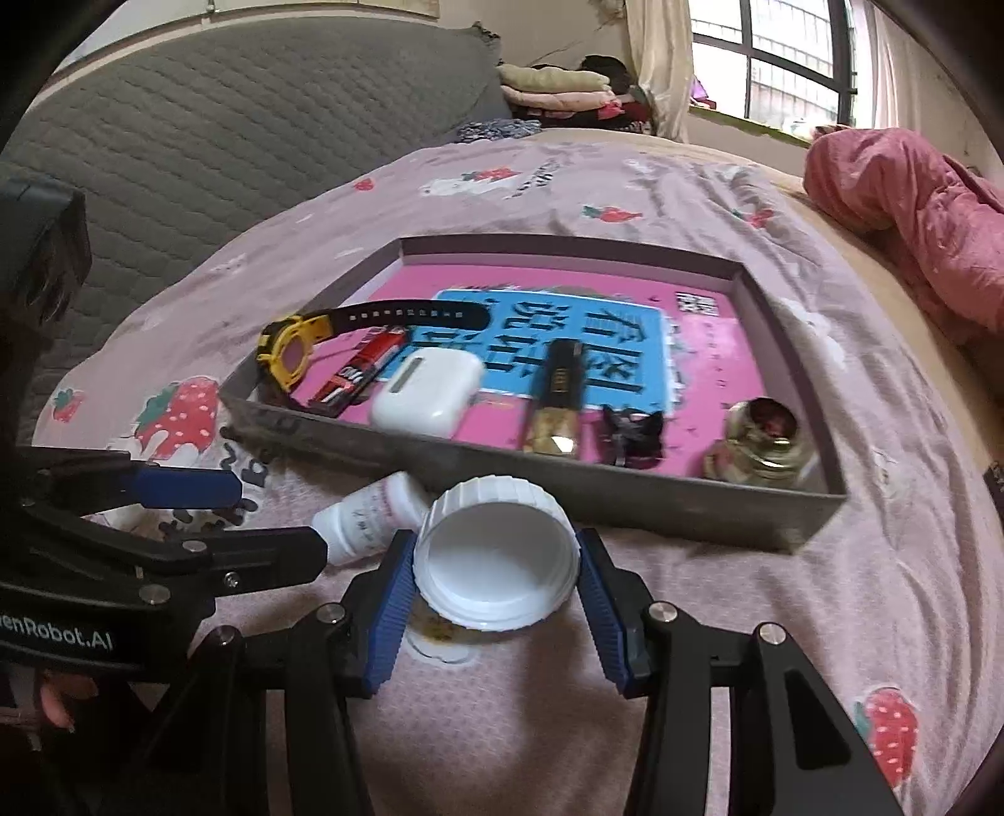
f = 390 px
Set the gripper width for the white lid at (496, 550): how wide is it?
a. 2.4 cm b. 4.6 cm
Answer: b
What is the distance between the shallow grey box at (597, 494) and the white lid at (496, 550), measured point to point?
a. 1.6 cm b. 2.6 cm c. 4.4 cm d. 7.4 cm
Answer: c
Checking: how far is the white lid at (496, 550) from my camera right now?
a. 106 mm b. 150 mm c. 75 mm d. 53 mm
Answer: a
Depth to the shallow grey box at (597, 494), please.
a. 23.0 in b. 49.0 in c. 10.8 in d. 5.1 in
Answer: d
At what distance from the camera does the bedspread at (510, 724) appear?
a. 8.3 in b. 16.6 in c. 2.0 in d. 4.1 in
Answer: d
